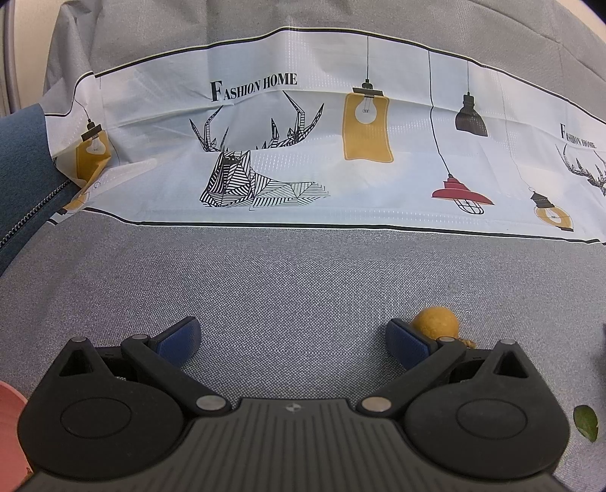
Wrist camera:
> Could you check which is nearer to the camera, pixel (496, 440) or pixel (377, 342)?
Pixel (496, 440).
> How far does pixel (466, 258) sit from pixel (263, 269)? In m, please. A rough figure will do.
0.16 meters.
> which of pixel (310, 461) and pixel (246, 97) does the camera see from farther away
Pixel (246, 97).
